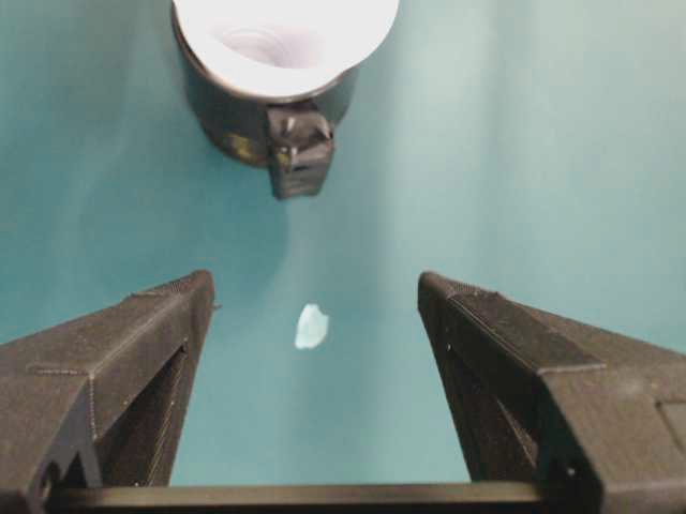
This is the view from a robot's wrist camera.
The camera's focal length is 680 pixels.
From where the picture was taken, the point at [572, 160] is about 31.1 centimetres away.
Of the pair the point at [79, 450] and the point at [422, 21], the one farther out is the point at [422, 21].
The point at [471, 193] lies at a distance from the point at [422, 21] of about 8.7 centimetres.
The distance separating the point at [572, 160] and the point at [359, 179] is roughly 9.9 centimetres.
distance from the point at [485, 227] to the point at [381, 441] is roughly 10.2 centimetres
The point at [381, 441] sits 26.8 centimetres from the camera.
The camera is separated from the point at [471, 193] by 30.1 centimetres.
